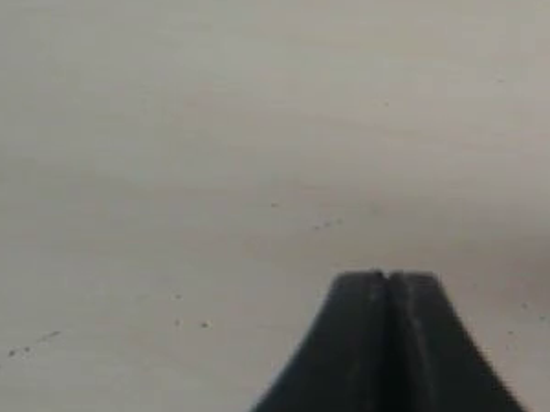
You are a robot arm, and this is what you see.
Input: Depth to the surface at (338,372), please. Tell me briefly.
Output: Somewhere near 92mm.
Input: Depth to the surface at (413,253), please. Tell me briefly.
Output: Somewhere near 377mm.
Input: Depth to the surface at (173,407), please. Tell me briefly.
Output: Somewhere near 321mm.
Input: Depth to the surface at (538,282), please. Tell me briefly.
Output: Somewhere near 366mm.
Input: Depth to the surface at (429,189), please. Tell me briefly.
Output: Somewhere near 407mm.
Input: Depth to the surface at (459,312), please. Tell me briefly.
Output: Somewhere near 354mm.
